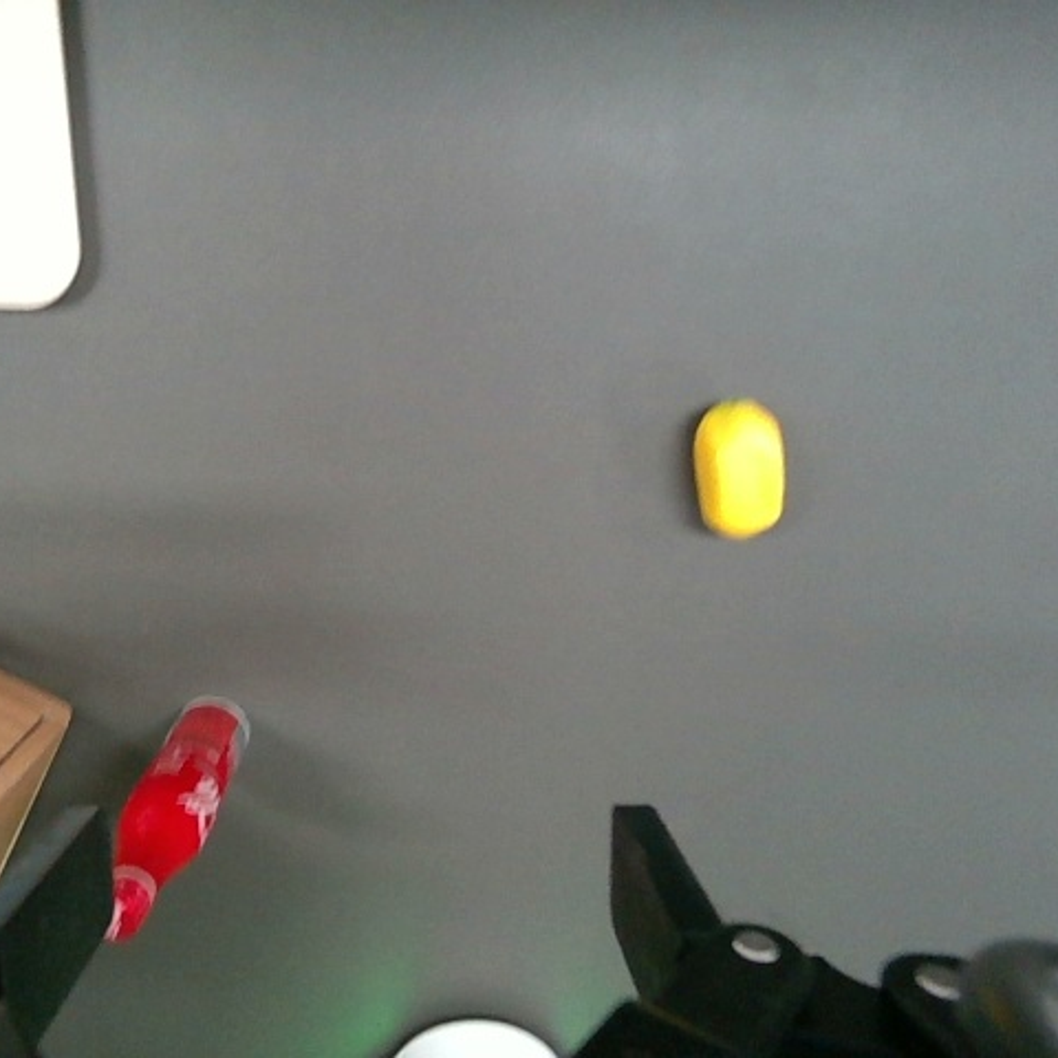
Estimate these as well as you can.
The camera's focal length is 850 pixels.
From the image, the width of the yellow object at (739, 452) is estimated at 0.05 m.
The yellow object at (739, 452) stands 0.05 m high.
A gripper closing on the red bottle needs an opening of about 0.05 m.
